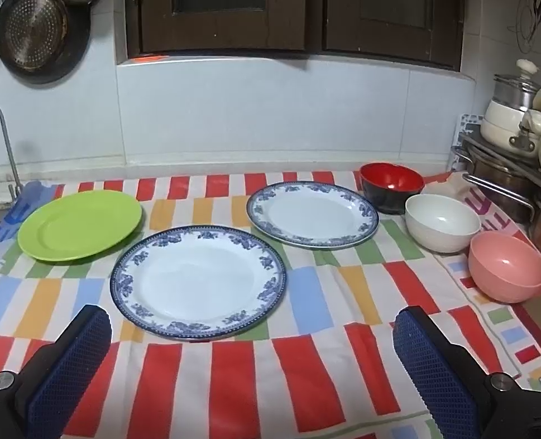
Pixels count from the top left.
I want to know how far the spot at pixel (223, 342) is from the camera.
34.2 cm
What's the camera's distance to the spot at pixel (57, 93)?
56.3 cm
Of the spot at pixel (486, 206) and the spot at pixel (143, 345), which lies nearer to the camera?
the spot at pixel (143, 345)
What's the camera's distance to the spot at pixel (153, 276)?
42.4 cm
Please tell me the depth of the spot at pixel (31, 157) as seen from the camera.
62.0 cm
Is the spot at pixel (504, 153) nearer than 20 cm to the camera or not? Write 1 for yes and 0 for no.
0
